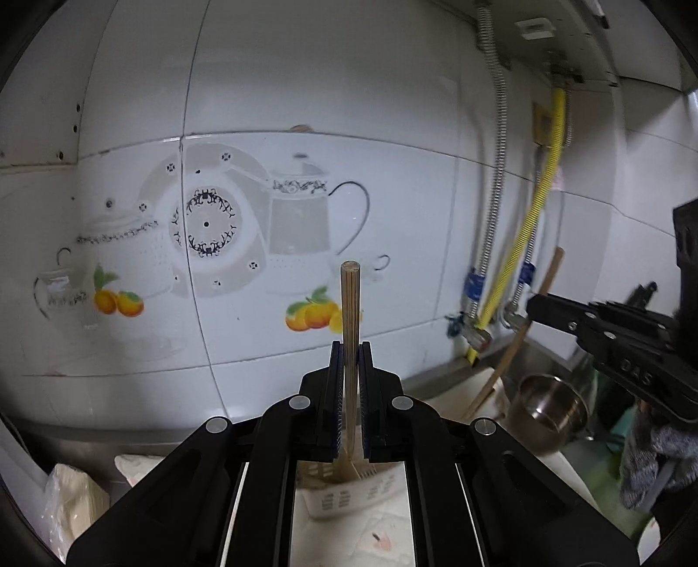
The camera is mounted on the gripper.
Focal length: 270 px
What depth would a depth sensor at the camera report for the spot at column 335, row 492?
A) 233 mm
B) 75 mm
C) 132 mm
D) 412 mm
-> A
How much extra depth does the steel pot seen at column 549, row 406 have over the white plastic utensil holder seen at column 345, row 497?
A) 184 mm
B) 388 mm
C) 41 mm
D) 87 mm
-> A
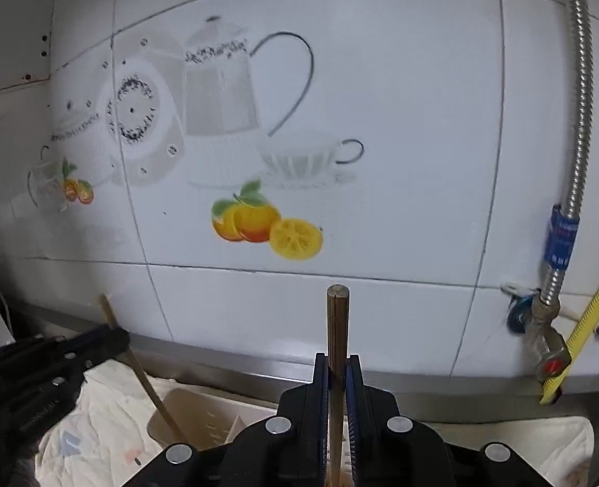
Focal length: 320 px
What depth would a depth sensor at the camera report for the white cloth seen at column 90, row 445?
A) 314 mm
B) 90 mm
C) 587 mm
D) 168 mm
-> A
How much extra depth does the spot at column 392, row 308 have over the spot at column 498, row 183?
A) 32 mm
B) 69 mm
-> B
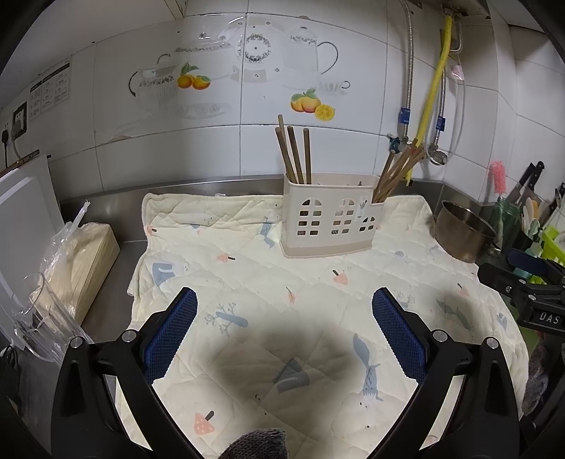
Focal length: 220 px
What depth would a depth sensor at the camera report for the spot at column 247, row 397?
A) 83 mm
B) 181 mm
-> B
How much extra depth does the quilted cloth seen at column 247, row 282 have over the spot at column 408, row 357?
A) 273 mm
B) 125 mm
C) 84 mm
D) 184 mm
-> A
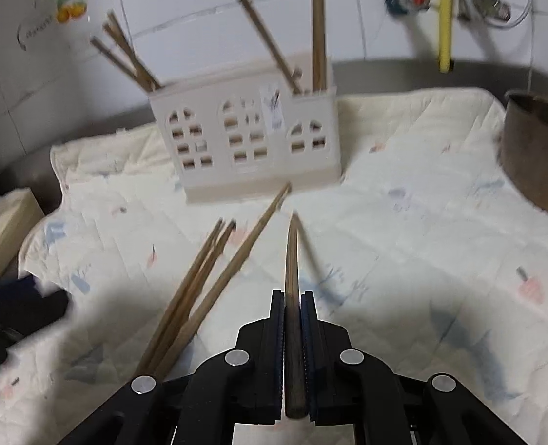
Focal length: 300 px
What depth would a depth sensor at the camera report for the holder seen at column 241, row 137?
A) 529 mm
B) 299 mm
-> B
